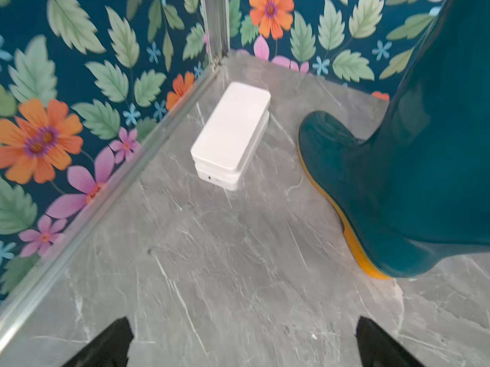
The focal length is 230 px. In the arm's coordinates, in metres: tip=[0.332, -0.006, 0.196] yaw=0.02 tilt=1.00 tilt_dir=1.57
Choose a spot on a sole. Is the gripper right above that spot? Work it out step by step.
Sole: pixel (370, 269)
Going straight down, the gripper lands at: (242, 339)
Gap right in the image ≈ 0.153 m
Gap up in the image ≈ 0.068 m
Image right, in the arm's axes = (cos(yaw), sin(yaw)) = (cos(0.02), sin(0.02)) = (1.000, 0.020)
Image up, in the arm's axes = (-sin(yaw), cos(yaw)) = (-0.020, 1.000)
Move = gap right * image right + gap up * image up = 0.153 * (1.000, 0.020) + 0.068 * (-0.020, 1.000) = (0.152, 0.071) m
Goal = tip + move = (0.332, -0.006) + (0.152, 0.071) = (0.484, 0.065) m
Length of the move = sqrt(0.152^2 + 0.071^2) = 0.168 m
Lined up (within 0.02 m)? 0.168 >= 0.02, so no
